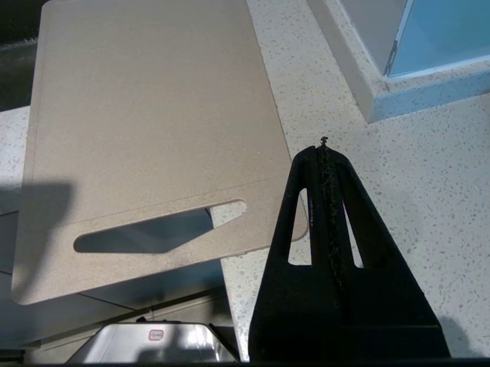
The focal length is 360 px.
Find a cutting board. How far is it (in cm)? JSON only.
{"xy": [153, 109], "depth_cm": 38.3}
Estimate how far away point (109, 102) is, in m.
0.389
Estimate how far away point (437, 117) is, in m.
0.374
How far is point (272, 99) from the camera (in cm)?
38.5
